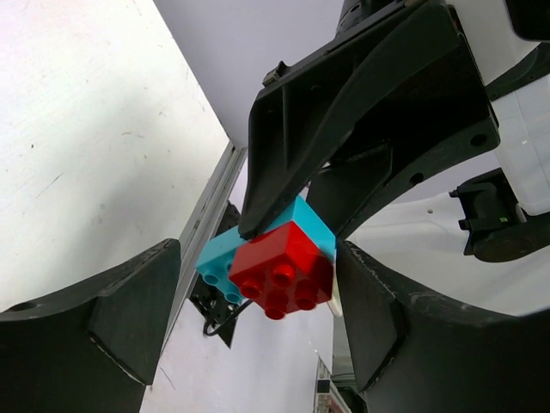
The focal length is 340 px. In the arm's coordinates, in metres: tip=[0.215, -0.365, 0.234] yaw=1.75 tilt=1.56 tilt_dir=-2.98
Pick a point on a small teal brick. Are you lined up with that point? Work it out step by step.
Small teal brick: pixel (298, 212)
Where the gripper would land, going straight down: (256, 247)
Offset right in the image ≈ -0.002 m
Offset up in the image ≈ 0.011 m
Image right, in the arm's axes = (cos(yaw), sin(yaw)) = (cos(1.75), sin(1.75)) = (-0.178, 0.984)
Image up, in the arm's axes = (-sin(yaw), cos(yaw)) = (-0.984, -0.178)
Move = offset right × image right + offset up × image up = -0.002 × (-0.178, 0.984) + 0.011 × (-0.984, -0.178) = (-0.010, -0.004) m
Target = tip + move = (0.215, -0.365) + (-0.010, -0.004) = (0.205, -0.369) m
Distance to move = √((-0.010)² + (-0.004)²) = 0.011 m
Lined up (within 0.02 m)? 0.011 < 0.02, so yes
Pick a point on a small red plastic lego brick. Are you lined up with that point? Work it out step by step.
Small red plastic lego brick: pixel (281, 271)
Where the gripper would land, going straight down: (256, 247)
Offset right in the image ≈ -0.008 m, after correcting for the viewing angle (in raw pixels, the point is right of the landing spot)
Offset up in the image ≈ -0.019 m
Image right, in the arm's axes = (cos(yaw), sin(yaw)) = (cos(1.75), sin(1.75)) = (-0.178, 0.984)
Image up, in the arm's axes = (-sin(yaw), cos(yaw)) = (-0.984, -0.178)
Move = offset right × image right + offset up × image up = -0.008 × (-0.178, 0.984) + (-0.019) × (-0.984, -0.178) = (0.020, -0.004) m
Target = tip + move = (0.215, -0.365) + (0.020, -0.004) = (0.235, -0.369) m
Distance to move = √(0.020² + (-0.004)²) = 0.02040 m
Lined up (within 0.02 m)? 0.02040 ≥ 0.02, so no
